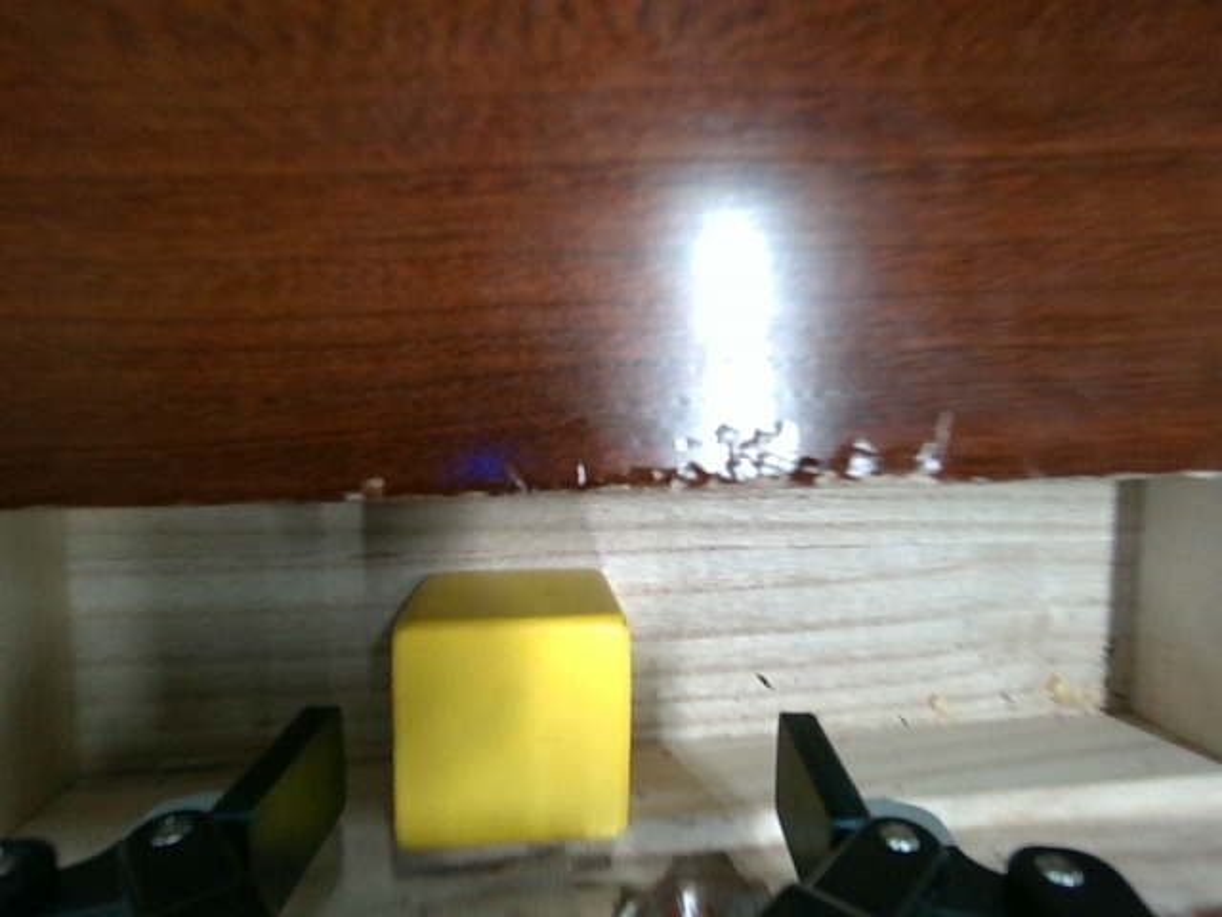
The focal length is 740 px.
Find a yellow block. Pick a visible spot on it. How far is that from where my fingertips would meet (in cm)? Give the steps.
Where the fingertips would meet: pixel (567, 730), depth ≈ 16.4 cm
Yellow block: pixel (510, 660), depth ≈ 16.1 cm
Ahead = object depth − fingertip depth = 16.1 − 16.4 = -0.3 cm
Right of the fingertips ≈ -1.2 cm
Down from the fingertips ≈ -1.7 cm
Distance = √(ahead² + right² + down²) = √((-0.3)² + (-1.2)² + (-1.7)²) = 2.1 cm
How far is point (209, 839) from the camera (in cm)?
10.4
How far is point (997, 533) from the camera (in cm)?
22.1
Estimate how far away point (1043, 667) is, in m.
0.225
